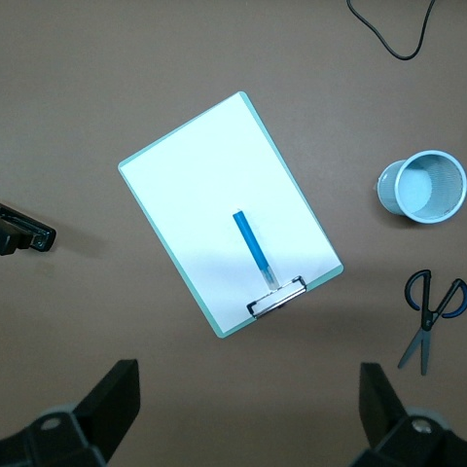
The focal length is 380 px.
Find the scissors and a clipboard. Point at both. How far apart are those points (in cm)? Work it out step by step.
Scissors: pixel (432, 312), depth ≈ 56.9 cm
Clipboard: pixel (193, 180), depth ≈ 56.6 cm
Offset in the image plane ≈ 41.3 cm
Depth offset = 56.9 − 56.6 = 0.3 cm
Straight-line distance = √(offset in the image plane² + depth offset²) = √(41.3² + 0.3²) = 41.3 cm
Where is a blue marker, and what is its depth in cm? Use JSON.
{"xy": [252, 245], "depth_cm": 55.8}
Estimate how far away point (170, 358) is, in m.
0.59
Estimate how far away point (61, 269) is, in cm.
58.3
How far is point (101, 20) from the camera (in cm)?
55.3
